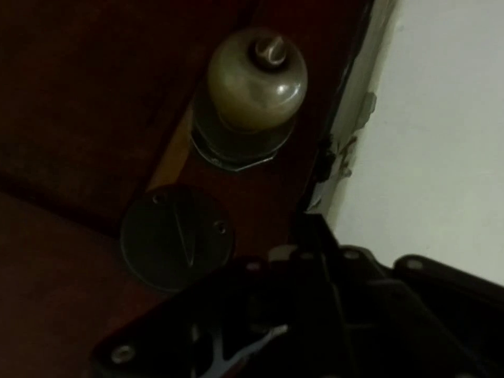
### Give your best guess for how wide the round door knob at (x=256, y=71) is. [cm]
5.0 cm.

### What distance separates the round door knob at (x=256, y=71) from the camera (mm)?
184 mm.

